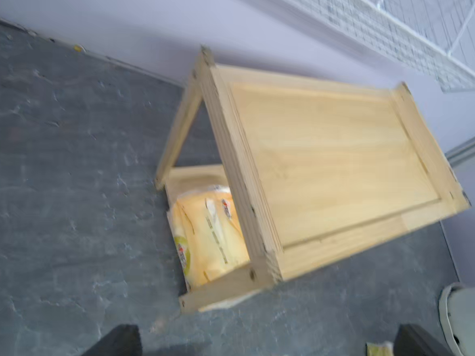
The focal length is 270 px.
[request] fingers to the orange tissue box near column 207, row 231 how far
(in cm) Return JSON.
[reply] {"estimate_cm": 25.8}
